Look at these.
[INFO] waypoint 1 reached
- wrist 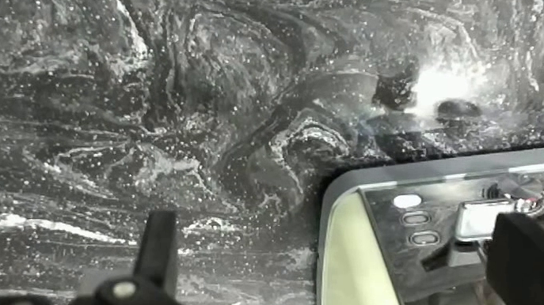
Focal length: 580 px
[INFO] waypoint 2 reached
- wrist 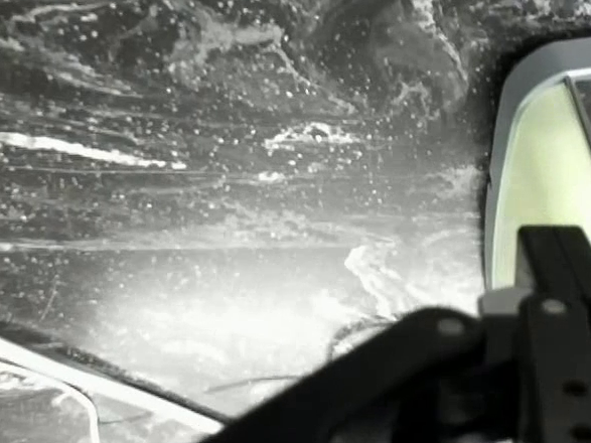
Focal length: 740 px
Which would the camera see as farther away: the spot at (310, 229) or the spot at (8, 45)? The spot at (310, 229)
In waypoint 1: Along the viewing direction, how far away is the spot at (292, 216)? Roughly 42.4 cm
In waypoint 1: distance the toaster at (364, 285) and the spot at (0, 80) Roughly 24.9 cm
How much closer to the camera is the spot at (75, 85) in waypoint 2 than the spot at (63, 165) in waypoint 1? 8.0 cm
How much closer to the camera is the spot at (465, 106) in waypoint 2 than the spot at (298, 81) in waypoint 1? 6.0 cm
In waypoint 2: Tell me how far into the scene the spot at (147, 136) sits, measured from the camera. Roughly 32.1 cm
